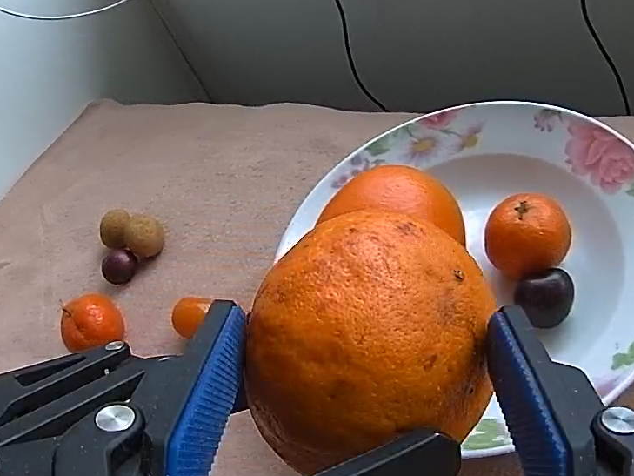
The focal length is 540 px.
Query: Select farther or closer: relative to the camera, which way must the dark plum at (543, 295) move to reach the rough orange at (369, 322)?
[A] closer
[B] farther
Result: A
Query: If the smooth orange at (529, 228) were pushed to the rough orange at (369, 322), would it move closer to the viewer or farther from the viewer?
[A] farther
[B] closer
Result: B
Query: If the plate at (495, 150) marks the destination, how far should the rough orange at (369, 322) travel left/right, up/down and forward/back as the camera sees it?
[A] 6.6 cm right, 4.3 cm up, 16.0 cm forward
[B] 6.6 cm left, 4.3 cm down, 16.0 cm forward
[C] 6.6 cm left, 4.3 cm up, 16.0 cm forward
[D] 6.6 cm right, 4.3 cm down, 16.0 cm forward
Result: A
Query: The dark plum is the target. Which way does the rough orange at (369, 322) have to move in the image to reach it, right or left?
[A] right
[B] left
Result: A
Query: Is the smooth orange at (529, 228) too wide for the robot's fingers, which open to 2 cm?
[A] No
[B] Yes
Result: B
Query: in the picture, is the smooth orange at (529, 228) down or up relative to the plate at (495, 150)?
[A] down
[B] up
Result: A
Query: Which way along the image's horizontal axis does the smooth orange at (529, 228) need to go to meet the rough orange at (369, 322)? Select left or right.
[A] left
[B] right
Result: A
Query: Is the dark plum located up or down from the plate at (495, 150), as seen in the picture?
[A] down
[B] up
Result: A
